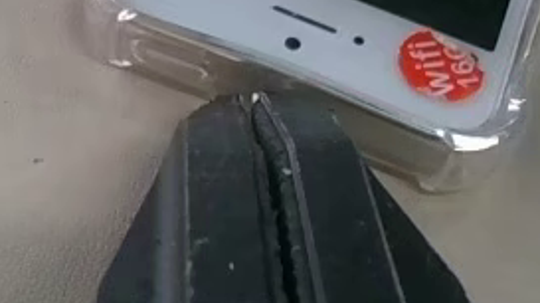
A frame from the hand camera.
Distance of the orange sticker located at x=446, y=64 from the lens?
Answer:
10.1 cm.
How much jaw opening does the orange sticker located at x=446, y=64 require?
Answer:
1.1 cm.
